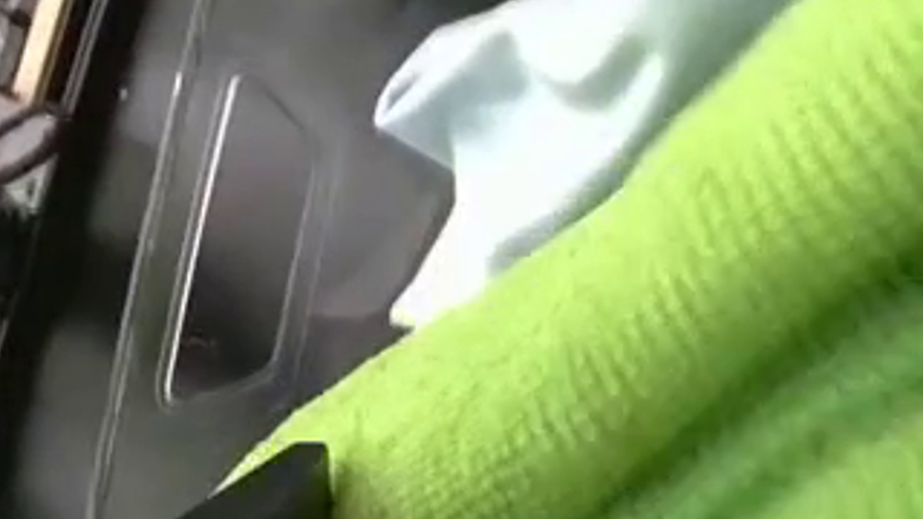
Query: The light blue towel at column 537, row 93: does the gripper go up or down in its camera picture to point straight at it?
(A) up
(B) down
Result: A
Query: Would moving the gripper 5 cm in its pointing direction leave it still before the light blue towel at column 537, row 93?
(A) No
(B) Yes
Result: B
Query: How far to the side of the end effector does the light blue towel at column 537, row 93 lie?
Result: Right: 0.9 cm.
